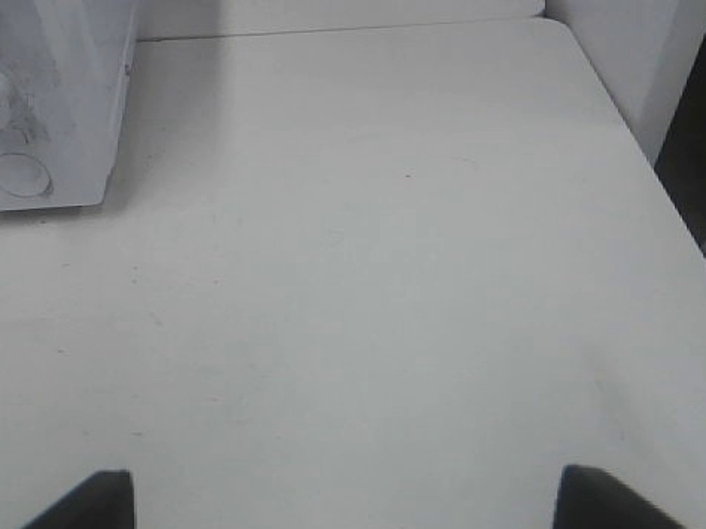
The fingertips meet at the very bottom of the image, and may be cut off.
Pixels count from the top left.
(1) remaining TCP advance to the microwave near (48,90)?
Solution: 36.8 centimeters.
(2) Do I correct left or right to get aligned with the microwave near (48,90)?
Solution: Left.
